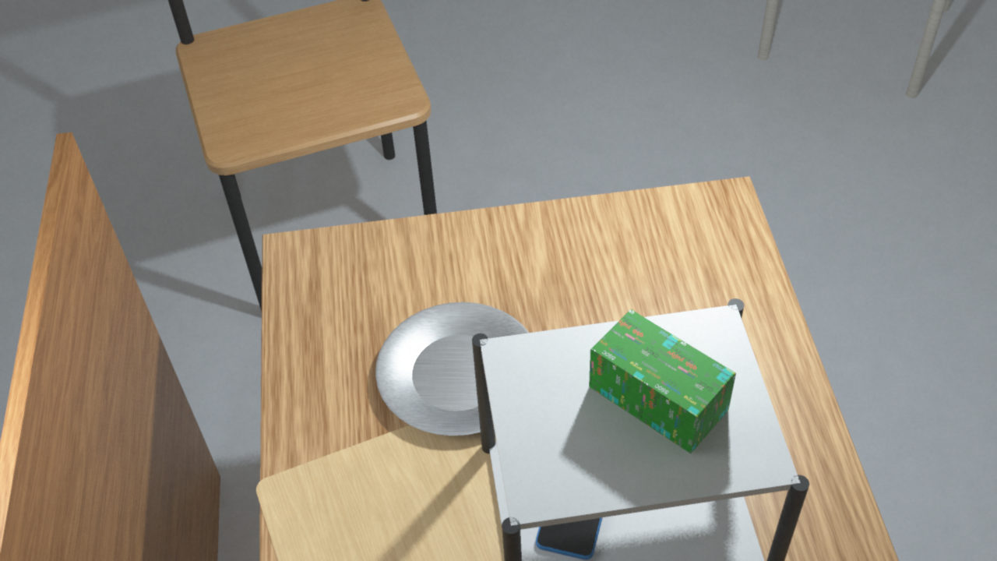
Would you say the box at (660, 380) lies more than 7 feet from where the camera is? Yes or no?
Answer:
No
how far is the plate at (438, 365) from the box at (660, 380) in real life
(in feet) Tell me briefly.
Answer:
Estimated: 1.5 feet.
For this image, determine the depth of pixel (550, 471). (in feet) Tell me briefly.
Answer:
Around 3.8 feet.
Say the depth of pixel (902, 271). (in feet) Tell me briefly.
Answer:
Its depth is about 8.1 feet.
